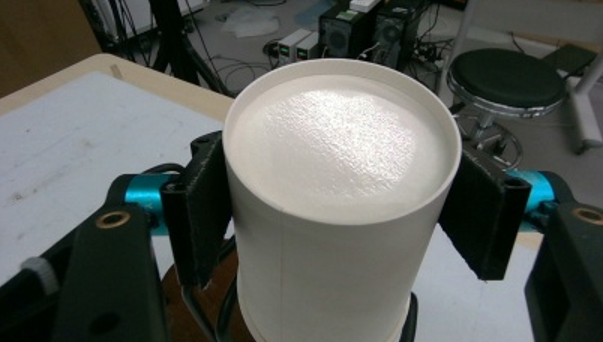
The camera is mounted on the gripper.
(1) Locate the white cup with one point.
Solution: (339, 141)
